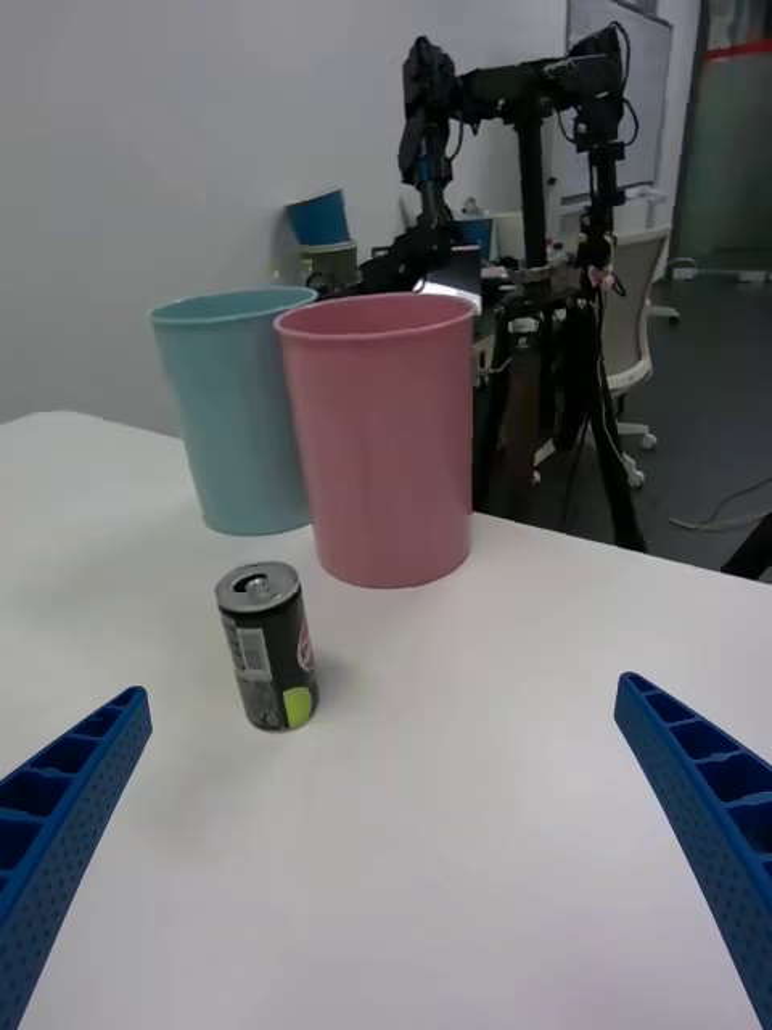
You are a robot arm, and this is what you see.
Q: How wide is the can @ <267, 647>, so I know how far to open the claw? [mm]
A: About 50 mm.
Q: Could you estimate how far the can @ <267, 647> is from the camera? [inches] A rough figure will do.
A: The camera is 15 in from the can @ <267, 647>.
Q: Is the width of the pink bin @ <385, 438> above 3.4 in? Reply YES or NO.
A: YES
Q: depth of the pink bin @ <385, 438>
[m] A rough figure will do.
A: Its depth is about 0.49 m.
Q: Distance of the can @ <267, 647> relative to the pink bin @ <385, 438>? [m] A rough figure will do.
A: Around 0.19 m.
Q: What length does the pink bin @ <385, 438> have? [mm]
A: I'd say 267 mm.
